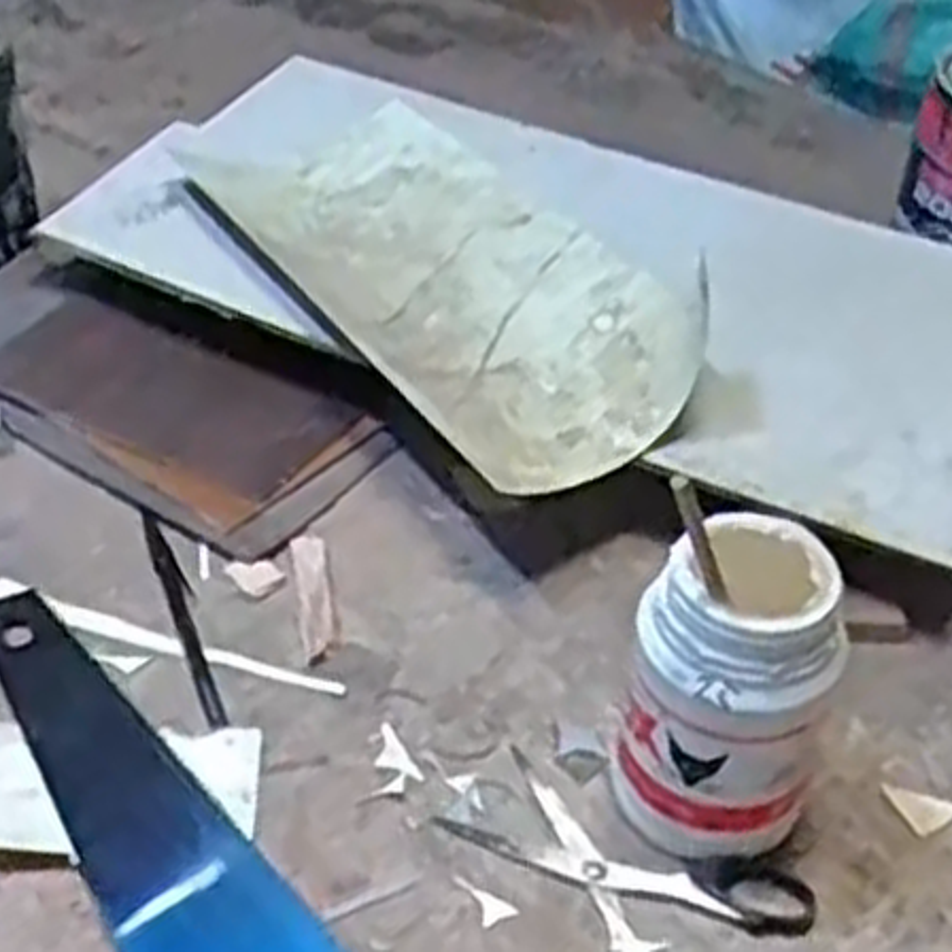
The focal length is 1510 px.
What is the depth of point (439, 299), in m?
0.80
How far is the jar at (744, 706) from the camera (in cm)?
59.1
